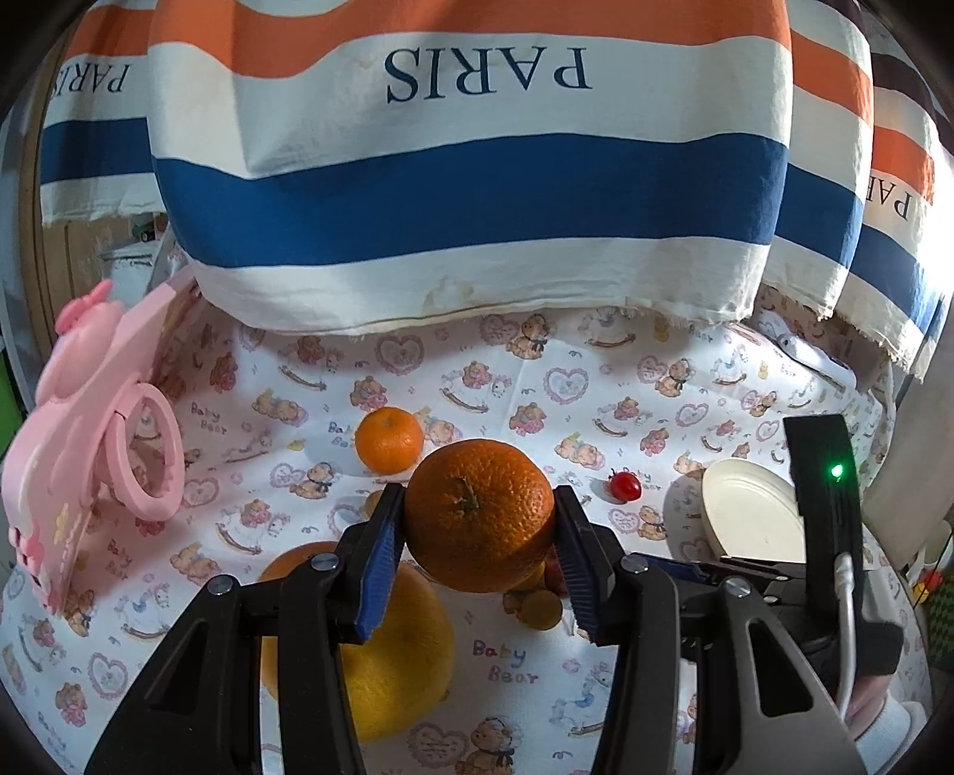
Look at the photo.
Question: Quick one: is the tangerine at (478, 504) under 2 centimeters wide? Reply YES or NO.
Answer: NO

Question: How much distance separates the camera from the striped cloth at (362, 165) (centimeters)?
Answer: 17.0 centimeters

Question: Please report the distance between the lens and the bear-print cloth at (591, 391). (in centimeters)
Answer: 28.7 centimeters

Question: Estimate the camera's range to the tangerine at (478, 504). (in centimeters)
Answer: 10.2 centimeters

